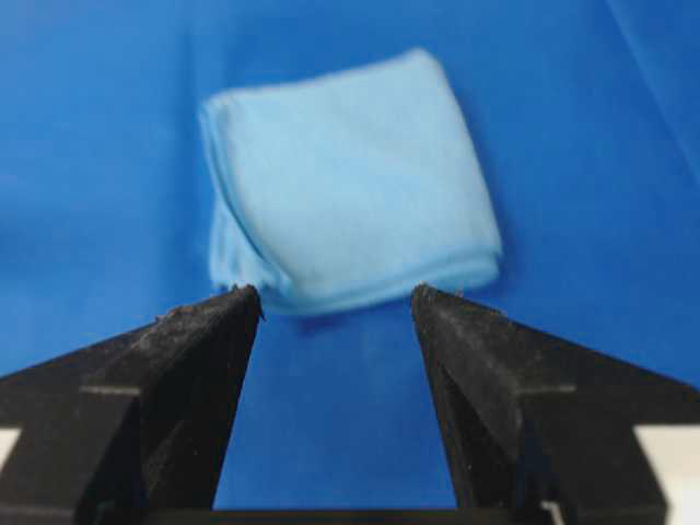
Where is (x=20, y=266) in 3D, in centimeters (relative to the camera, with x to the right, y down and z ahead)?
(-17.9, -0.4, 39.1)

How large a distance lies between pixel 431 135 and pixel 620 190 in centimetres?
10.8

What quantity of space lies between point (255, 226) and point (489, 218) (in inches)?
4.84

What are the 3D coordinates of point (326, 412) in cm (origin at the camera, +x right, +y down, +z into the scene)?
(-0.9, 6.6, 33.3)

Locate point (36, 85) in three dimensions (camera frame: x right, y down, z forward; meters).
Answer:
(-0.207, -0.125, 0.475)

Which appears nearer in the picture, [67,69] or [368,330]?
[368,330]

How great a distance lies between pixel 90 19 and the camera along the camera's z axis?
510mm

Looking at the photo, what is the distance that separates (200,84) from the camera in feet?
1.517

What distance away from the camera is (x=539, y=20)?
0.474 m

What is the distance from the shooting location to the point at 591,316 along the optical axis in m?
0.350

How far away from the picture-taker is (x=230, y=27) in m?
0.491

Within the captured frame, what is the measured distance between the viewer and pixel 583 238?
14.78 inches

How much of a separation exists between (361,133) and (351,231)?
6.6 centimetres

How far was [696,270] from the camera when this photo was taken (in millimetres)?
360

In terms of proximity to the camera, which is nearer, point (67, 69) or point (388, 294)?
point (388, 294)

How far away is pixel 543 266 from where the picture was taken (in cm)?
36.8

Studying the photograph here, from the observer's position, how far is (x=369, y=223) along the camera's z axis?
1.225 feet

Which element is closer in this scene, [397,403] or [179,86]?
[397,403]

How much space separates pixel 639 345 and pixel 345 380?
14.2 cm

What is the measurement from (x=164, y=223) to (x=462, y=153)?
0.171 meters

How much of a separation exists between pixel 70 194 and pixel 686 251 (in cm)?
34.4
